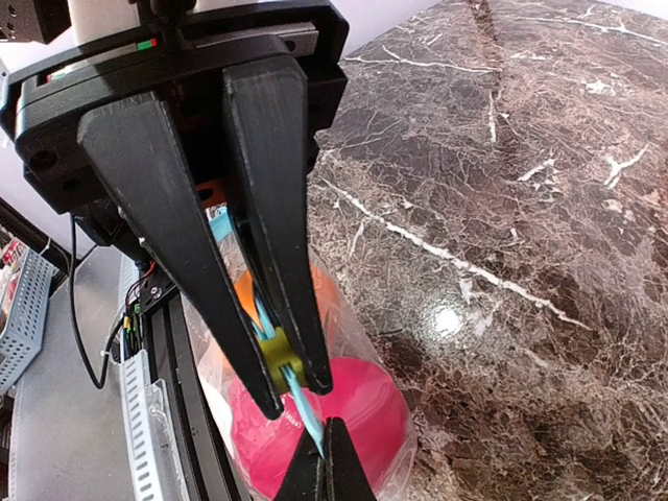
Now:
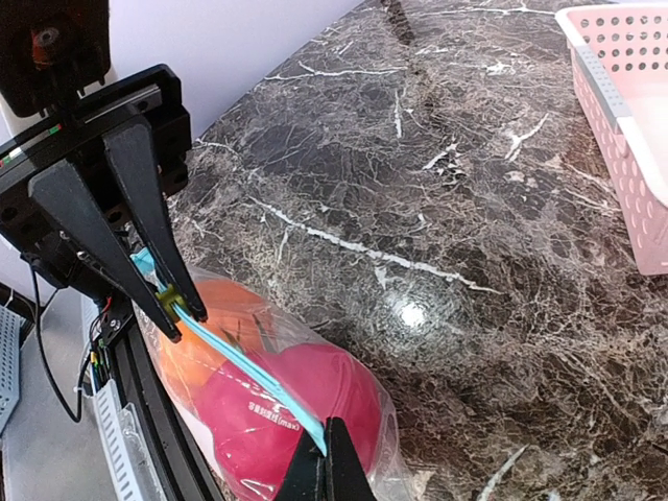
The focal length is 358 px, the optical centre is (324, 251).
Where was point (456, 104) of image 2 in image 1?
[555, 117]
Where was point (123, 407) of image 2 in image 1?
[153, 382]
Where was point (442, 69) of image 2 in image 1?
[539, 77]
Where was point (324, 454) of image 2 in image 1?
on the gripper
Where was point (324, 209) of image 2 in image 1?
[407, 205]
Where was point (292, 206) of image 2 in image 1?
[371, 196]
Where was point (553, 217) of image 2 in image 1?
[648, 256]
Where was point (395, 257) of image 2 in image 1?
[482, 270]
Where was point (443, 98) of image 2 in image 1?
[540, 108]
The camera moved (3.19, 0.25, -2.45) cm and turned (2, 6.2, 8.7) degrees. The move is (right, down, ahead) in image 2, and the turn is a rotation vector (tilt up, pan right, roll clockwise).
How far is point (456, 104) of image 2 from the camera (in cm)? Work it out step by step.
Same point in image 1: (555, 117)
Lens distortion: too large to triangulate
Depth ≈ 31.7 cm
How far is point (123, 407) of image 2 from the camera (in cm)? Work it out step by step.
Same point in image 1: (153, 382)
Lens distortion: too large to triangulate
Depth ≈ 31.4 cm
